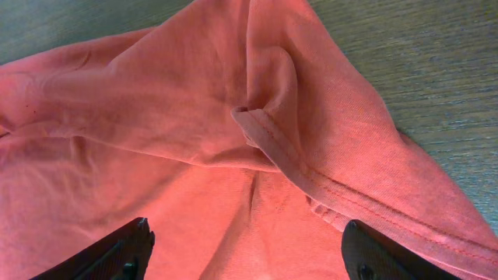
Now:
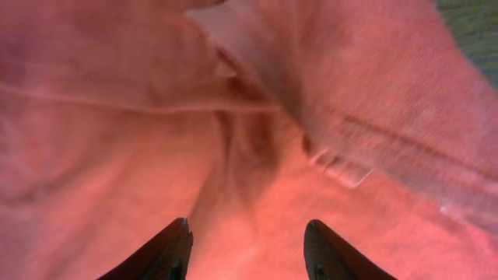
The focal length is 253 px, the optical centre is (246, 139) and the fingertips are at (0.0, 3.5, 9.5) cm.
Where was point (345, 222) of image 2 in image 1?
[338, 259]
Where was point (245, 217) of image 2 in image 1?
[261, 249]
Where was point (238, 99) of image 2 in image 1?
[260, 162]
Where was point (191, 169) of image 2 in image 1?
[223, 209]
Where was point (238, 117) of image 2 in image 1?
[259, 174]
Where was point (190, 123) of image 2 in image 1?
[225, 176]
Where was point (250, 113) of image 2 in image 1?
[268, 172]
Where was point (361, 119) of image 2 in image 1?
[342, 182]
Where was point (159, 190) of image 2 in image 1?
[197, 223]
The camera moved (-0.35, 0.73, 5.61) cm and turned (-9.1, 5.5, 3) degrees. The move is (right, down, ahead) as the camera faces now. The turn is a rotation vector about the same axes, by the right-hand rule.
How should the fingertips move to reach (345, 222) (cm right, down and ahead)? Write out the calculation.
In image 1: (338, 259)
Lens distortion: small
With the camera's turn undone = (338, 259) rotated by (9.1, -5.5, -3) degrees = (312, 206)
Shift in x = 312 − 345 = -33 px
Pixels from centre = 312 − 246 = 66 px
Depth = (focal length × move right − pixels from centre × move ahead) ÷ shift = (253 × (-0.35) − 66 × 5.61) ÷ (-33) = (-88.55 − 370.26) ÷ (-33) = -458.81 ÷ (-33) = 13.9 cm
Right of the camera = (x − centre x) × depth ÷ focal length = (345 − 246) × 13.9 ÷ 253 = 5.4 cm
Down from the camera = (y − centre y) × depth ÷ focal length = (222 − 139) × 13.9 ÷ 253 = 4.6 cm
Offset = (right, down, depth) − fingertips = (5.4, 4.6, 13.9) − (0.0, 3.5, 9.5) = (5.4, 1.1, 4.4) cm
Is that point where the fingertips would close? no
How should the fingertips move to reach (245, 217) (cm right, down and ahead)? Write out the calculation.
In image 1: (261, 249)
Lens distortion: small
With the camera's turn undone = (261, 249) rotated by (9.1, -5.5, -3) degrees = (241, 204)
Shift in y = 204 − 217 = -13 px
Pixels from centre = 204 − 139 = 65 px
Depth = (focal length × move down − pixels from centre × move ahead) ÷ shift = (253 × 0.73 − 65 × 5.61) ÷ (-13) = (184.69 − 364.65) ÷ (-13) = -179.96 ÷ (-13) = 13.8 cm
Right of the camera = (x − centre x) × depth ÷ focal length = (245 − 246) × 13.8 ÷ 253 = -0.1 cm
Down from the camera = (y − centre y) × depth ÷ focal length = (217 − 139) × 13.8 ÷ 253 = 4.3 cm
Offset = (right, down, depth) − fingertips = (-0.1, 4.3, 13.8) − (0.0, 3.5, 9.5) = (-0.1, 0.8, 4.3) cm
Is that point where the fingertips would close? no
